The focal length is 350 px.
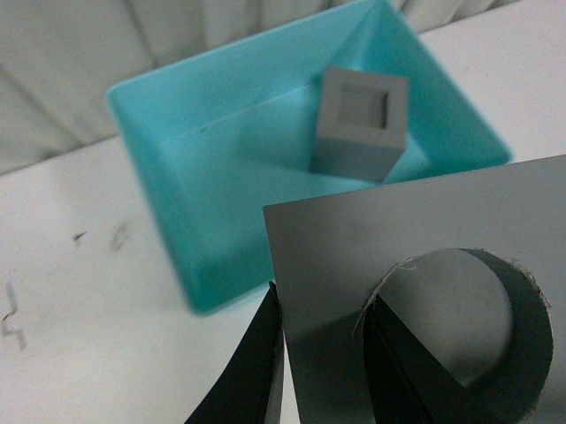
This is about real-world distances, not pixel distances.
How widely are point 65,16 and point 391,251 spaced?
299mm

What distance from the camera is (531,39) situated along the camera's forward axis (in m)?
0.498

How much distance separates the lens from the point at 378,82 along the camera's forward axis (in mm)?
359

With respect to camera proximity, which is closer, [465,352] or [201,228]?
[465,352]

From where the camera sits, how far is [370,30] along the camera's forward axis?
400 millimetres

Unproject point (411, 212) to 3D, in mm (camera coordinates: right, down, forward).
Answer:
(34, -1, 93)

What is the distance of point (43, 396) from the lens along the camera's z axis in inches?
13.01

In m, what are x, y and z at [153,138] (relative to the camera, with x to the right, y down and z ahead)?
(-0.148, -0.090, 0.401)

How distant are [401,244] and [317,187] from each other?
1.033 ft

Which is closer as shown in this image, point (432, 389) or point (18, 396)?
point (432, 389)

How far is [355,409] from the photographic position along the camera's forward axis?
9.1 cm

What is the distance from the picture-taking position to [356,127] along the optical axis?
1.120ft

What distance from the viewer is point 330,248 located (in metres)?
0.092

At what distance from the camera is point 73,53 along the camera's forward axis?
290 mm

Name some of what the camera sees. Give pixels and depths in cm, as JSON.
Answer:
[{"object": "outer wall", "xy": [323, 265], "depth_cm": 9.2}]

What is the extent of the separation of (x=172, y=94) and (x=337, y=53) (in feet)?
0.655

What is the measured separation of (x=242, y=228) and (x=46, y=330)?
22.1 cm

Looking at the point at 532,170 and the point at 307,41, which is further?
the point at 307,41
